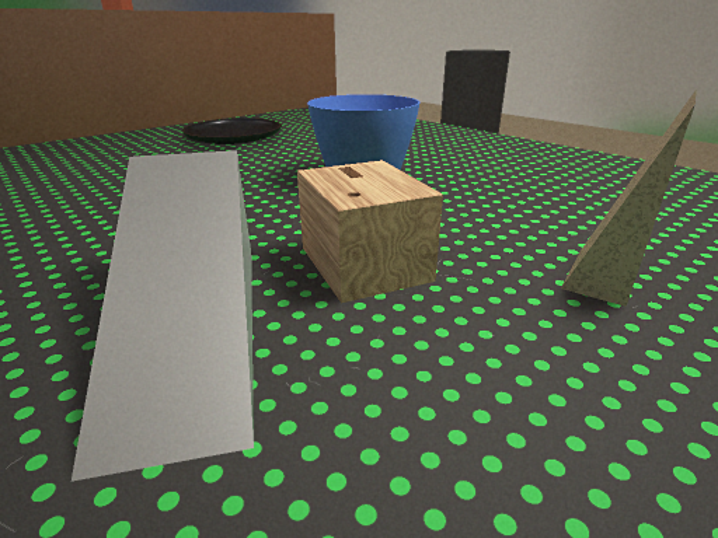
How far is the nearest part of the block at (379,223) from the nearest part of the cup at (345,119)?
7.8 centimeters

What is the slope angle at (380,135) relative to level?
77°

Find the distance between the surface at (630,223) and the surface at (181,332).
21.4 centimeters

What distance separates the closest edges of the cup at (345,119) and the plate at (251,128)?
16.3 centimeters

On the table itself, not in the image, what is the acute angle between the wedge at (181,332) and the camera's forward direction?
12°

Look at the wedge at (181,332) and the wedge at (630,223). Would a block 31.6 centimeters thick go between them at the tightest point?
no

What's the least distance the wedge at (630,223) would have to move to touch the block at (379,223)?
7.0 centimeters

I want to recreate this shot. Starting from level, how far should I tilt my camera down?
29°

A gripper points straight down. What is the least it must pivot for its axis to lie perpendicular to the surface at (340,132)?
78°

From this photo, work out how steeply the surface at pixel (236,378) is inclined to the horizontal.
23°

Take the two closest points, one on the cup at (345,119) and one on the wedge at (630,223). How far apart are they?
17.0 centimeters

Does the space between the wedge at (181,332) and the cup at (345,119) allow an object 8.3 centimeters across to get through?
yes

